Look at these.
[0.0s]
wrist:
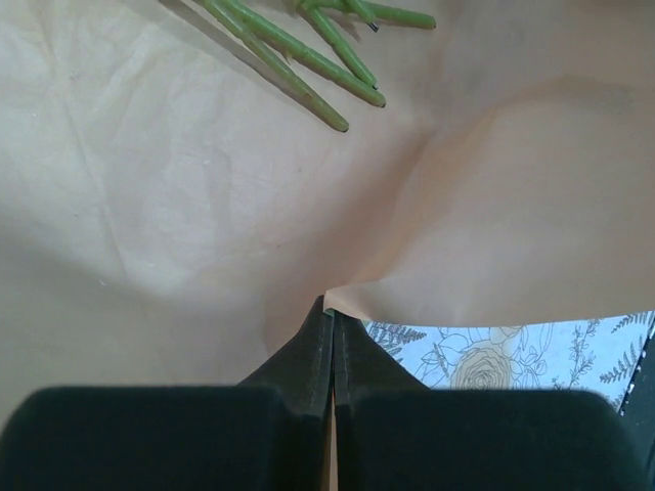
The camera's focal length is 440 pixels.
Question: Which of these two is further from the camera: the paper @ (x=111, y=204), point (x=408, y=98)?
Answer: point (x=408, y=98)

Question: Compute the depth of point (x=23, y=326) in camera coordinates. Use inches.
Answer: about 5.6 inches

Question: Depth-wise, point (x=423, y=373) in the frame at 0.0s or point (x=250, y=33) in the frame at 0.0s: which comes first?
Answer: point (x=250, y=33) in the frame at 0.0s

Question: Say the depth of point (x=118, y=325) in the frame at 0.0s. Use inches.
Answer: about 6.0 inches

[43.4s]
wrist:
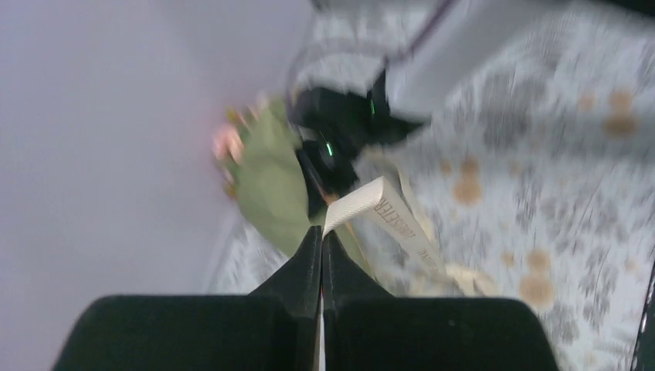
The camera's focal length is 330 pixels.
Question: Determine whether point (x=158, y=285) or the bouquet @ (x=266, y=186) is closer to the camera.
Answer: the bouquet @ (x=266, y=186)

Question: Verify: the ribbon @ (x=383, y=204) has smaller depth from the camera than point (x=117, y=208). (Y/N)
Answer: Y

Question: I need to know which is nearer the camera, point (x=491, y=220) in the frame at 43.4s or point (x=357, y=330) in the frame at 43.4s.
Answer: point (x=357, y=330) in the frame at 43.4s

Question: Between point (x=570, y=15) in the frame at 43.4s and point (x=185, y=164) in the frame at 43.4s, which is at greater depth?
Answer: point (x=185, y=164) in the frame at 43.4s

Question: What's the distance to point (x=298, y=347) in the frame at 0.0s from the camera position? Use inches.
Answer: about 3.9 inches

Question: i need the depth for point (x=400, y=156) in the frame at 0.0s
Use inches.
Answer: about 7.8 inches

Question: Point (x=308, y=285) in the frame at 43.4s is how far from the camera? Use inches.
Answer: about 3.2 inches

